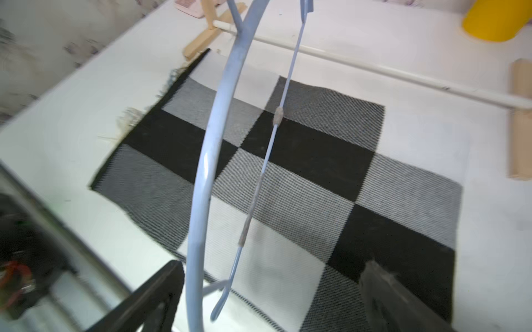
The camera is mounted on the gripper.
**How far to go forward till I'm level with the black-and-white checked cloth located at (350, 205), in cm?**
11.7 centimetres

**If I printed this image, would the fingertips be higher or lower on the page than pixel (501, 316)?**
Higher

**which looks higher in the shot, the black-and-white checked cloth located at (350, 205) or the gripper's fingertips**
The black-and-white checked cloth located at (350, 205)

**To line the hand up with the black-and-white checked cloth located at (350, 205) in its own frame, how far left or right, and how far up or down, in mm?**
Right: 96 millimetres, then down: 52 millimetres

